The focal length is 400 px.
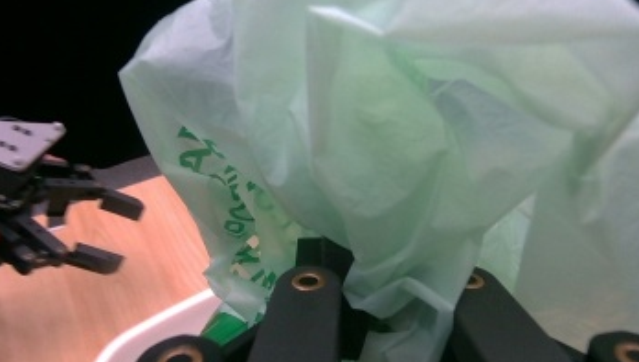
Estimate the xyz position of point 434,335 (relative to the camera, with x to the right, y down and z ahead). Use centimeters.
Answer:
(2.0, 2.7, 6.8)

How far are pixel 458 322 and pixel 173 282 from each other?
0.461 m

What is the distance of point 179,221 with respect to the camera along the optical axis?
546 mm

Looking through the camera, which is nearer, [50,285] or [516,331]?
[516,331]

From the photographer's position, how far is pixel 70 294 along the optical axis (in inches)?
17.67

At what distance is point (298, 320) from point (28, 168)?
0.335m

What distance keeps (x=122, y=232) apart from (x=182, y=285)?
0.420ft

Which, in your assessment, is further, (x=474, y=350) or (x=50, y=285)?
(x=50, y=285)

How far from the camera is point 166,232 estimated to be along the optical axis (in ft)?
1.744

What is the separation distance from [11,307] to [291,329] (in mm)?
512

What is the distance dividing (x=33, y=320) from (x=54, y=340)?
0.129 feet

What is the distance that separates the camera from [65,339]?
1.344ft

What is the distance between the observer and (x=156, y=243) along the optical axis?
516 mm

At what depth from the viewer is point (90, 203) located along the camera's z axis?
56.2 cm

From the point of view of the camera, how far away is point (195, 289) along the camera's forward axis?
0.465 metres

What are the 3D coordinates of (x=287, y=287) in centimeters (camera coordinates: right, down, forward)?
(-0.6, 1.8, 6.9)

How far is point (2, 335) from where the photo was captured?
40.9 cm

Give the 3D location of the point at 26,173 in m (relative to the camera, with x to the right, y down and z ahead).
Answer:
(-0.230, -0.006, 0.315)

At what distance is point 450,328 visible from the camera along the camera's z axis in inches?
2.62

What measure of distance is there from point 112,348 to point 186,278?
0.763ft
